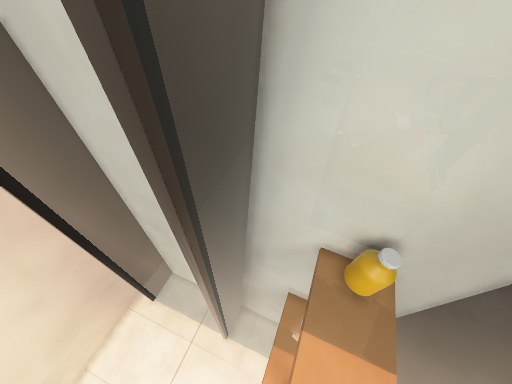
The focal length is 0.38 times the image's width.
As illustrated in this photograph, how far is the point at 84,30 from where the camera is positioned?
0.459 feet

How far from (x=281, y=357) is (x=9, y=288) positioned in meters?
1.292

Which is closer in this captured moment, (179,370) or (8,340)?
(8,340)

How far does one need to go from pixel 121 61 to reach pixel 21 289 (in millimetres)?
1446

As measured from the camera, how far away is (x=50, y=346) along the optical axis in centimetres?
127.3

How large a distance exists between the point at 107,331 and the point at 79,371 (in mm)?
271

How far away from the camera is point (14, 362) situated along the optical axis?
1101 mm

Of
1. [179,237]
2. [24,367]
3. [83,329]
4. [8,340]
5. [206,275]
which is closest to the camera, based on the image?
[179,237]

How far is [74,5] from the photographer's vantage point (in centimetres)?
13.0

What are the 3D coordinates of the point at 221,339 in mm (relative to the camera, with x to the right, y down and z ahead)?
(-295, 1259, 1816)

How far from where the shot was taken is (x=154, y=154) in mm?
214

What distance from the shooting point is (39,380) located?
128.3 centimetres

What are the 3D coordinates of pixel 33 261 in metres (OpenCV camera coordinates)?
(-1.066, 0.333, 1.019)

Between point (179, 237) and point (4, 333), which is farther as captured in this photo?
point (4, 333)

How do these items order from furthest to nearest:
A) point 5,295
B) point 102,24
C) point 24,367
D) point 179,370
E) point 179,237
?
point 179,370 > point 24,367 > point 5,295 > point 179,237 > point 102,24

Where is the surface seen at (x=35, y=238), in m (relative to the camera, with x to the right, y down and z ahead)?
(-1.029, 0.217, 0.992)

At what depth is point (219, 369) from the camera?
1692mm

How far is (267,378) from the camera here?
975mm

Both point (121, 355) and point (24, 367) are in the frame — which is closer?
point (24, 367)

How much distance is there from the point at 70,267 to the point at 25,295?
0.668 feet

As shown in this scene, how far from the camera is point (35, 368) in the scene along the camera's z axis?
4.032 feet

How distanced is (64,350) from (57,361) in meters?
0.063

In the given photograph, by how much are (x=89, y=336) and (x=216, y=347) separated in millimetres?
949
